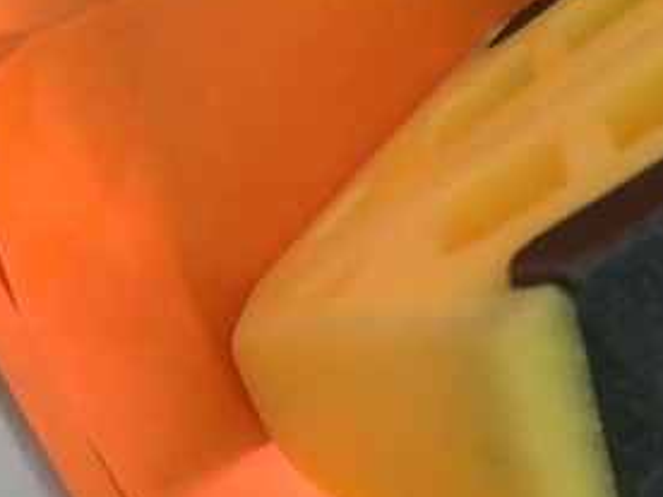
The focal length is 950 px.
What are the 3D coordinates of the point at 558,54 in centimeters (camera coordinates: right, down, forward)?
(1.9, -1.6, 8.1)

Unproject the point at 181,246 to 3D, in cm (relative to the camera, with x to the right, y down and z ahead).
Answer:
(-1.2, 0.0, 8.0)

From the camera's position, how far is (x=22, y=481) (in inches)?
2.86

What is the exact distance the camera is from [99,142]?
0.077 meters

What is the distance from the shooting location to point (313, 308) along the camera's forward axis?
69mm

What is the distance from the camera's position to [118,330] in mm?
77

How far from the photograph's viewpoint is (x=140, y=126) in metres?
0.079

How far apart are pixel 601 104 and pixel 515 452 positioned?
2.6 cm

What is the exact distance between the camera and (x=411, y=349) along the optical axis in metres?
0.054

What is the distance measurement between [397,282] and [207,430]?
0.094 ft

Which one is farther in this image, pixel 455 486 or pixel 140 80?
pixel 140 80

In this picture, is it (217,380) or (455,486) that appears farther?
(217,380)

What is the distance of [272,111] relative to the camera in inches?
3.41

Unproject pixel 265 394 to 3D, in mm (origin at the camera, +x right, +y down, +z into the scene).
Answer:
(-6, 13, 80)

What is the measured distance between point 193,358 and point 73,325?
11 millimetres

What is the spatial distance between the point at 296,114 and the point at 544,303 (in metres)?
0.049

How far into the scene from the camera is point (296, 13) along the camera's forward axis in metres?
0.089

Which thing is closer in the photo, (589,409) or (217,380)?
(589,409)

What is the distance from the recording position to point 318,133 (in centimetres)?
9.0
